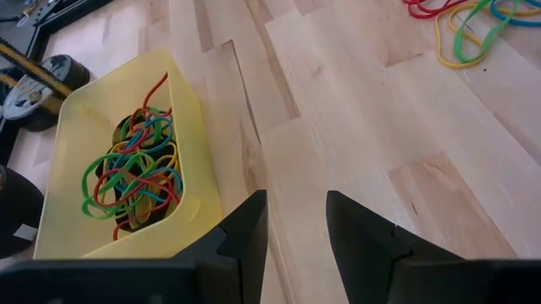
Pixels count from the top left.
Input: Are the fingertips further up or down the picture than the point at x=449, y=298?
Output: up
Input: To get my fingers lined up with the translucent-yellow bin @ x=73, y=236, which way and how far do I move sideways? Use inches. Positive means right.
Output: -6.7
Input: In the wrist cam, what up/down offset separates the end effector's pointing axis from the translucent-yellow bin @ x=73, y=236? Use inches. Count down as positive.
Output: 3.2
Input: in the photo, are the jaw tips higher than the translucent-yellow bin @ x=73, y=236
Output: yes
